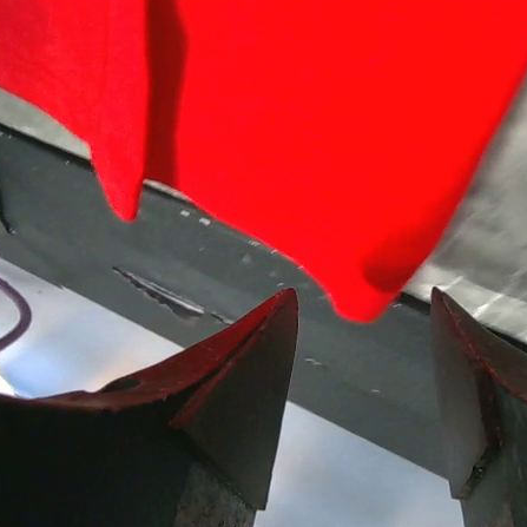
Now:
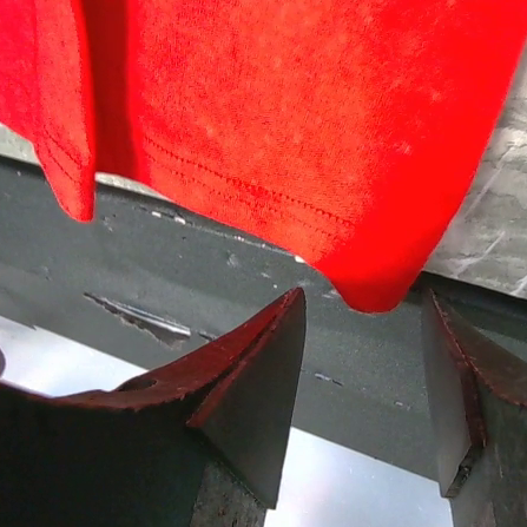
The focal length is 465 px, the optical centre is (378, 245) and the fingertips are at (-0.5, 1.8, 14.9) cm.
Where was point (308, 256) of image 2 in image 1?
[308, 266]
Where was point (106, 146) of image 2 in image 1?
[152, 161]
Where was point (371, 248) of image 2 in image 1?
[361, 270]
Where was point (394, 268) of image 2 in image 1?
[378, 285]
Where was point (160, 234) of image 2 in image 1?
[187, 229]
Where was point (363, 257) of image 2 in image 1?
[354, 276]
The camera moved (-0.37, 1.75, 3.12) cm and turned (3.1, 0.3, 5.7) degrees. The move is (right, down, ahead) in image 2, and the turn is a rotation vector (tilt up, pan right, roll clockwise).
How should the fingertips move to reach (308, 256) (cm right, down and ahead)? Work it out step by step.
In image 1: (308, 266)
Lens distortion: small
Without the rotation = (308, 266) rotated by (-3.1, -0.3, -5.7) degrees = (309, 298)
Parallax in y = 298 − 256 = 42 px
Pixels from centre = 298 − 245 = 53 px
Depth = (focal length × move down − pixels from centre × move ahead) / parallax = (465 × 1.75 − 53 × 3.12) / 42 = (813.75 − 165.36) / 42 = 648.39 / 42 = 15.4 cm
Right of the camera = (x − centre x) × depth / focal length = (308 − 378) × 15.4 / 465 = -2.3 cm
Down from the camera = (y − centre y) × depth / focal length = (256 − 245) × 15.4 / 465 = 0.4 cm
Offset = (right, down, depth) − fingertips = (-2.3, 0.4, 15.4) − (-0.5, 1.8, 14.9) = (-1.8, -1.4, 0.5) cm
Would the fingertips close on that exact spot? maybe
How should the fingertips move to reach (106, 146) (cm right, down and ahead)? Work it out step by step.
In image 1: (152, 161)
Lens distortion: small
Without the rotation = (152, 161) rotated by (-3.1, -0.3, -5.7) degrees = (145, 209)
Parallax in y = 209 − 146 = 63 px
Pixels from centre = 209 − 245 = -36 px
Depth = (focal length × move down − pixels from centre × move ahead) / parallax = (465 × 1.75 − (-36) × 3.12) / 63 = (813.75 − (-112.32)) / 63 = 926.07 / 63 = 14.7 cm
Right of the camera = (x − centre x) × depth / focal length = (106 − 378) × 14.7 / 465 = -8.6 cm
Down from the camera = (y − centre y) × depth / focal length = (146 − 245) × 14.7 / 465 = -3.1 cm
Offset = (right, down, depth) − fingertips = (-8.6, -3.1, 14.7) − (-0.5, 1.8, 14.9) = (-8.1, -4.9, -0.2) cm
Would the fingertips close on that exact spot? no
